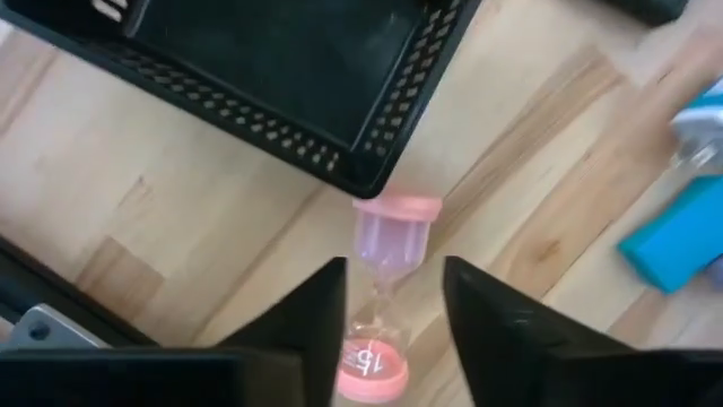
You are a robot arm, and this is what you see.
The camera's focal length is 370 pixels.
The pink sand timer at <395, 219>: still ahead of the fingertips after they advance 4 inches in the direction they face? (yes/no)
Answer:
No
